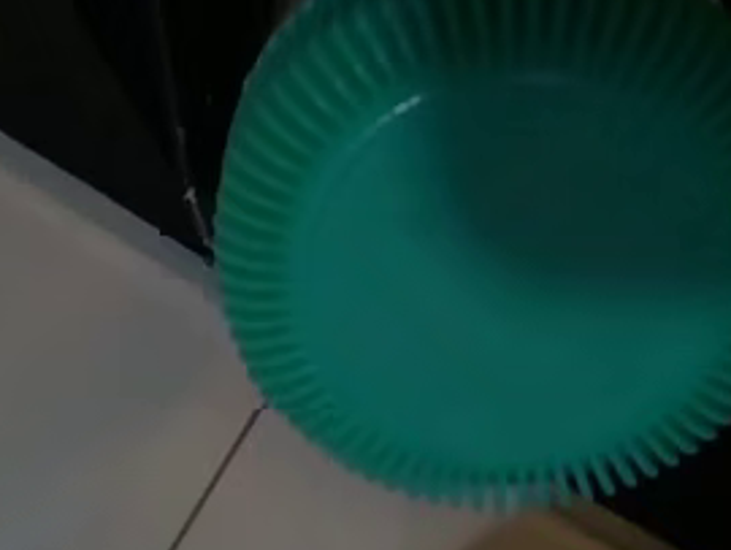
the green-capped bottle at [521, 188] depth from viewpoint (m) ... 0.061
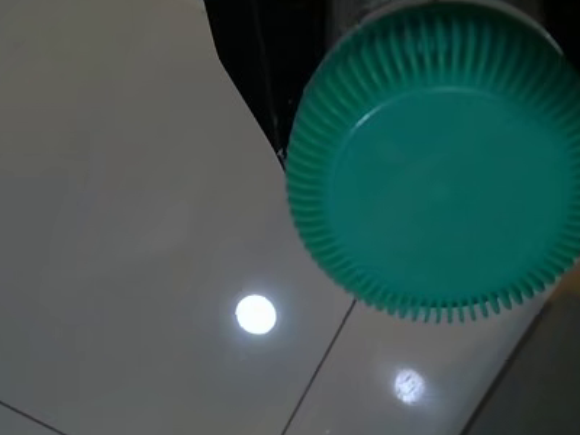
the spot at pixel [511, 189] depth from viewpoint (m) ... 0.061
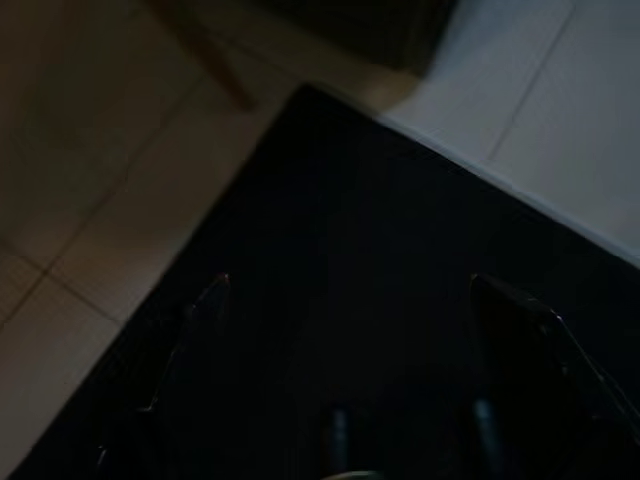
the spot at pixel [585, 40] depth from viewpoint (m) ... 0.789
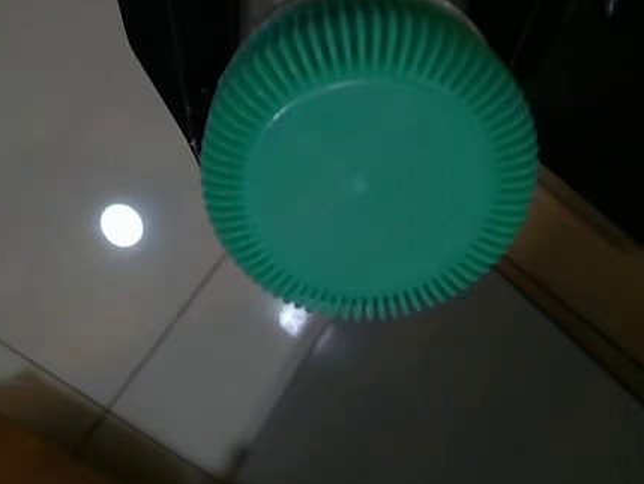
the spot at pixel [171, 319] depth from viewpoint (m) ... 0.706
